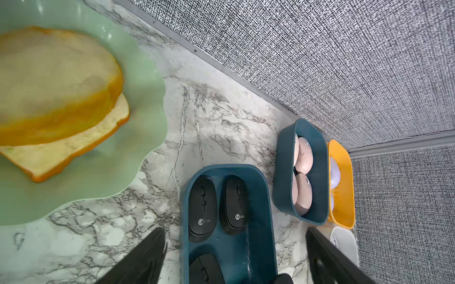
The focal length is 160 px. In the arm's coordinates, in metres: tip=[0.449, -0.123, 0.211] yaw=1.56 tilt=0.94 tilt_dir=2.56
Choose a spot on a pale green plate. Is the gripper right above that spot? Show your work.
Pale green plate: pixel (100, 173)
Spot straight below the gripper: (157, 209)
Error right in the picture: about -0.076 m
Error up in the picture: about 0.044 m
Picture right, in the arm's axes = (cos(yaw), sin(yaw)) = (cos(1.56), sin(1.56)) = (0.011, 1.000)
Picture up, in the arm's axes = (-sin(yaw), cos(yaw)) = (-1.000, 0.011)
Move = error right * picture right + error up * picture up = -0.076 * (0.011, 1.000) + 0.044 * (-1.000, 0.011) = (-0.045, -0.076) m
New position = tip + move = (0.449, -0.123) + (-0.045, -0.076) = (0.404, -0.199) m
Length of the move = sqrt((-0.045)^2 + (-0.076)^2) = 0.088 m
Lined up (within 0.02 m)? 0.088 >= 0.02, so no
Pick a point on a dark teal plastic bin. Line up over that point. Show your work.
Dark teal plastic bin: pixel (302, 128)
Spot straight below the gripper: (157, 209)
Error right in the picture: about 0.345 m
Error up in the picture: about 0.186 m
Picture right, in the arm's axes = (cos(yaw), sin(yaw)) = (cos(1.56), sin(1.56)) = (0.011, 1.000)
Picture up, in the arm's axes = (-sin(yaw), cos(yaw)) = (-1.000, 0.011)
Move = error right * picture right + error up * picture up = 0.345 * (0.011, 1.000) + 0.186 * (-1.000, 0.011) = (-0.182, 0.347) m
New position = tip + move = (0.449, -0.123) + (-0.182, 0.347) = (0.267, 0.224) m
Length of the move = sqrt((-0.182)^2 + 0.347^2) = 0.392 m
Lined up to begin with (within 0.02 m)? 0.392 >= 0.02, so no
